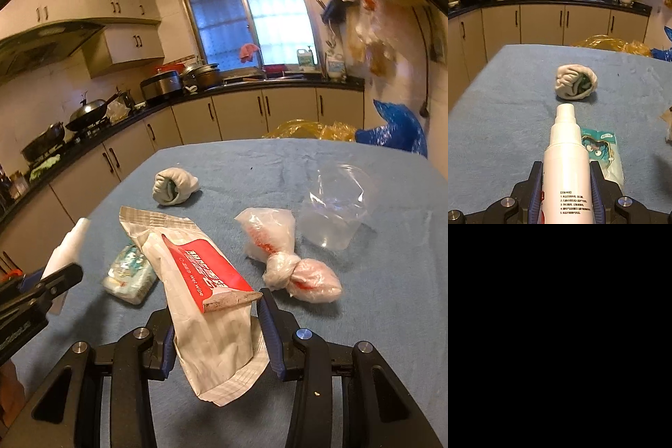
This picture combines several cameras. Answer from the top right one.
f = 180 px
Q: Quick check: the rolled white sock seen at [575, 81] wider than 8 centimeters? Reply YES or NO.
A: NO.
Q: Could you work out the distance between the small teal tissue pack seen at [602, 150] and the white spray bottle seen at [567, 177]?
A: 9.9 centimeters.
Q: Let me know the depth of the blue cloth-covered table seen at [496, 129].
A: 22.4 centimeters.
